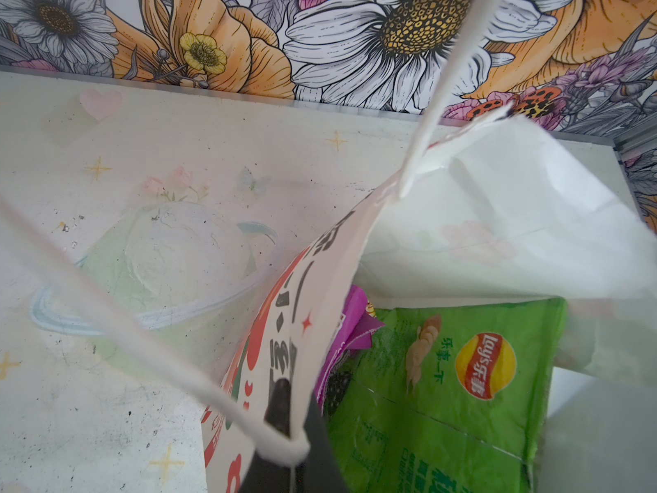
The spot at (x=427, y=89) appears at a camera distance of 46.6 cm.
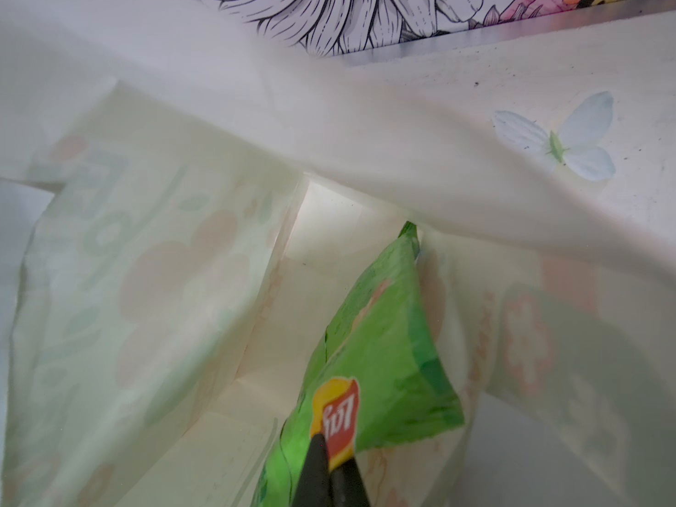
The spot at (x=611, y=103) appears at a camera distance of 31.4 cm.
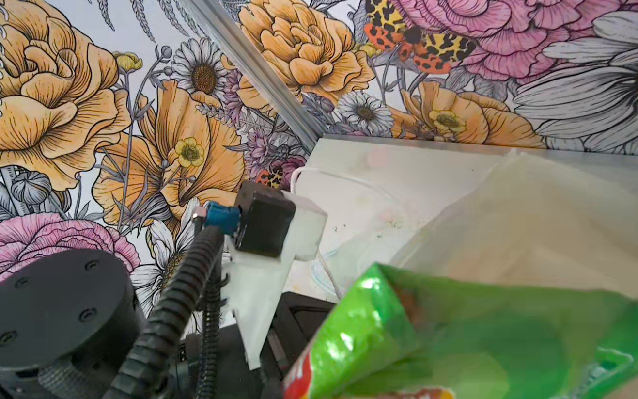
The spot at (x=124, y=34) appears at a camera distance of 53.3 cm.
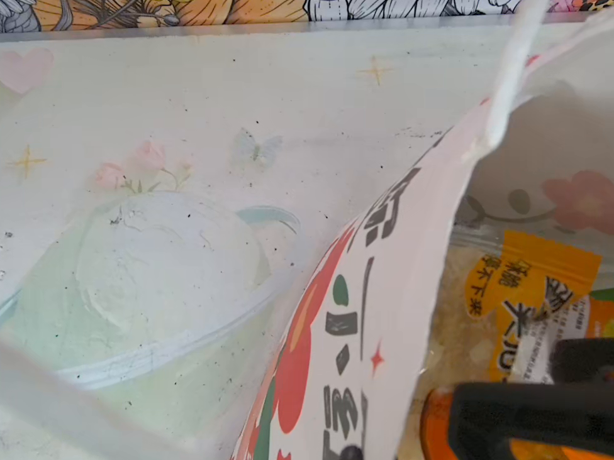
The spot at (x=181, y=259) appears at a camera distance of 37.8 cm.
